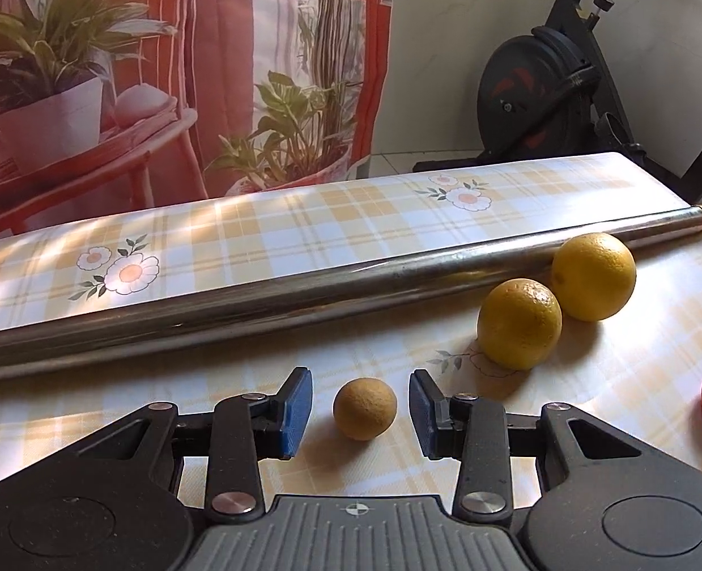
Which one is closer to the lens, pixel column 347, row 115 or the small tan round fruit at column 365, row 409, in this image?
The small tan round fruit at column 365, row 409.
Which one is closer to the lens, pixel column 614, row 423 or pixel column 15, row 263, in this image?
Pixel column 614, row 423.
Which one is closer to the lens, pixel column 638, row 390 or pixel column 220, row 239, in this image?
Pixel column 638, row 390.
